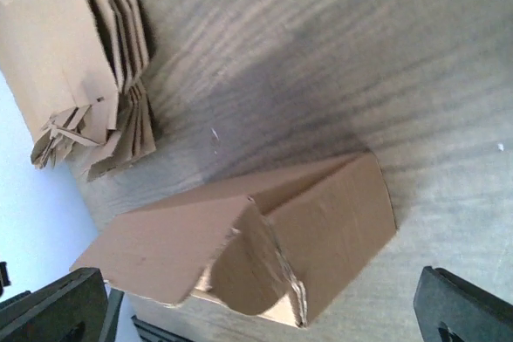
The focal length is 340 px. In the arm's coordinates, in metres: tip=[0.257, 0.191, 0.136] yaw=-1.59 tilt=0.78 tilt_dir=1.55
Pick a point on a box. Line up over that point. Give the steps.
Box: pixel (268, 245)
Spot straight below the gripper: (430, 160)
Gap right in the image ≈ -0.024 m
Gap up in the image ≈ -0.014 m
Image right, in the arm's axes = (cos(yaw), sin(yaw)) = (cos(-1.59), sin(-1.59)) = (-0.019, -1.000)
Image up, in the arm's axes = (-sin(yaw), cos(yaw)) = (1.000, -0.019)
Move = gap right · image right + gap up · image up = -0.024 · (-0.019, -1.000) + (-0.014) · (1.000, -0.019) = (-0.014, 0.024) m
Goal = tip + move = (0.257, 0.191) + (-0.014, 0.024) = (0.243, 0.215) m
Length of the move = √((-0.014)² + 0.024²) = 0.028 m
Lined up to begin with (within 0.02 m)? 0.028 ≥ 0.02, so no
